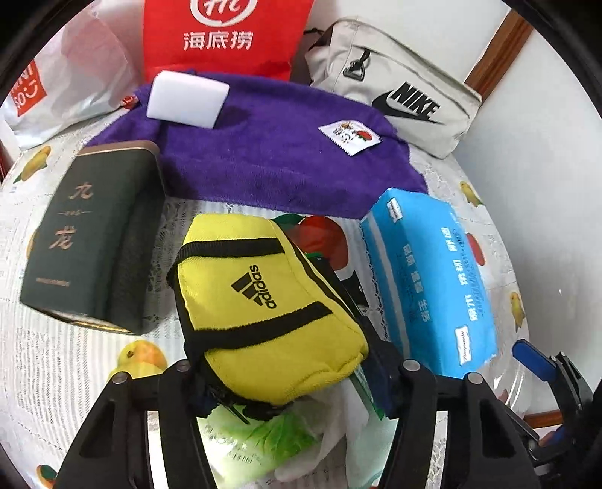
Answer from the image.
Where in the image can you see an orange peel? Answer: Not found
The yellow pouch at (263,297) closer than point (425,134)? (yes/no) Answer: Yes
